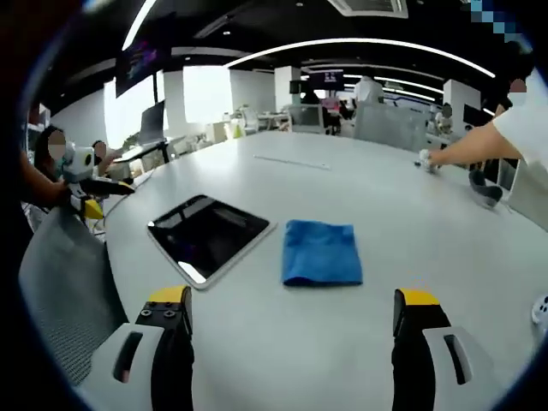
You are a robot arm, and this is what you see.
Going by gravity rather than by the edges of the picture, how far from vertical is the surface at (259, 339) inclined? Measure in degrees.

90°.

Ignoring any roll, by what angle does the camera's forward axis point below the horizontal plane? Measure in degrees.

31°.

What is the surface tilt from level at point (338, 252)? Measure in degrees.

4°.

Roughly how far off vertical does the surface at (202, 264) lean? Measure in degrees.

89°.

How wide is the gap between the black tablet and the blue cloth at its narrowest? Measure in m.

0.037 m.

